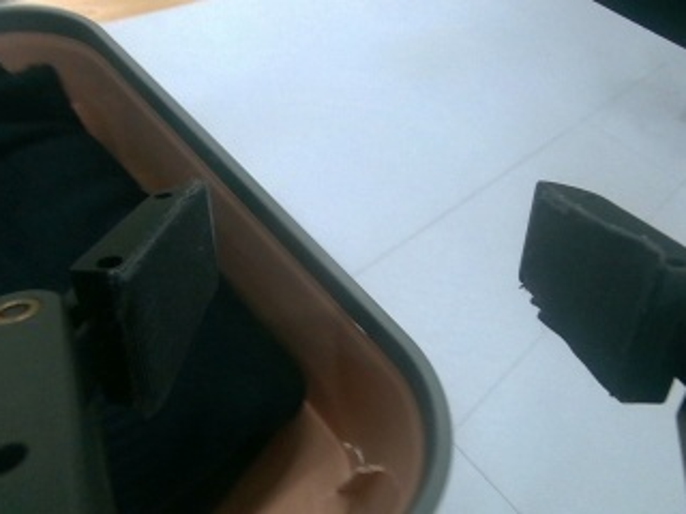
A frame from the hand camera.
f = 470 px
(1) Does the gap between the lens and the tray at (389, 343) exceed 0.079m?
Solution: Yes.
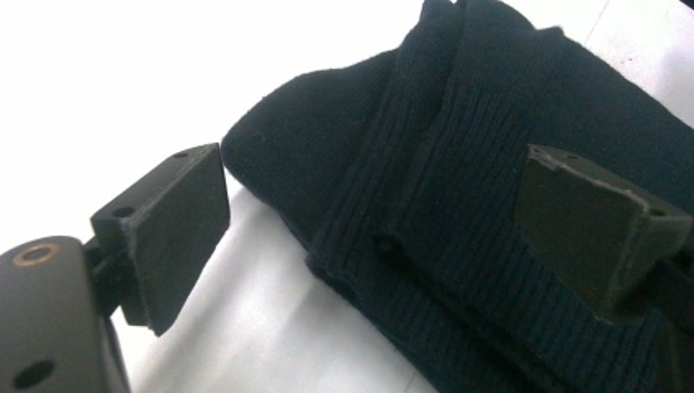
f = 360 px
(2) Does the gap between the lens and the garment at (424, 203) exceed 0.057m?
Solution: Yes.
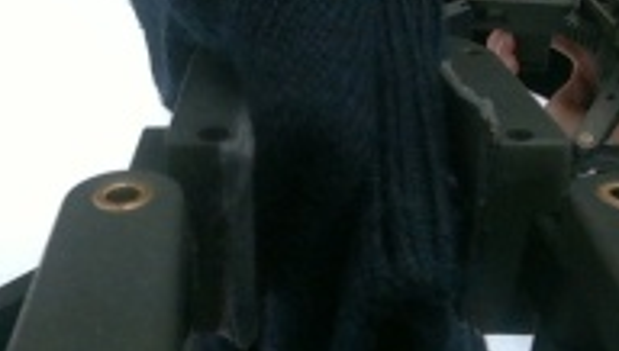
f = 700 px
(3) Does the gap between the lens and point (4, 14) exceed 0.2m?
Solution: Yes.
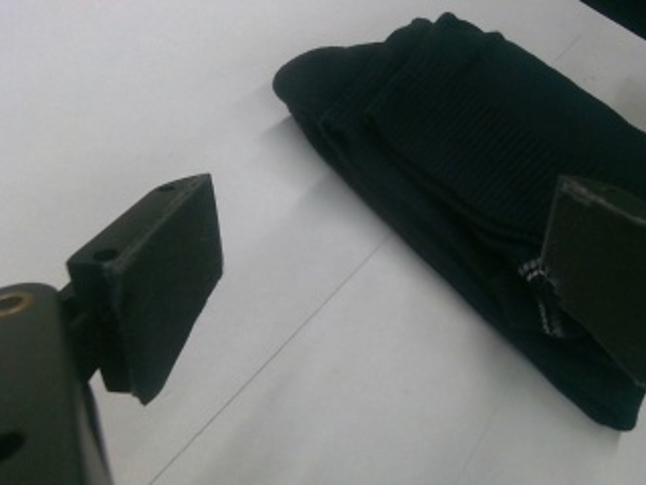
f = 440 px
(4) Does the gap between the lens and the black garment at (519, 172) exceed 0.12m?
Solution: Yes.
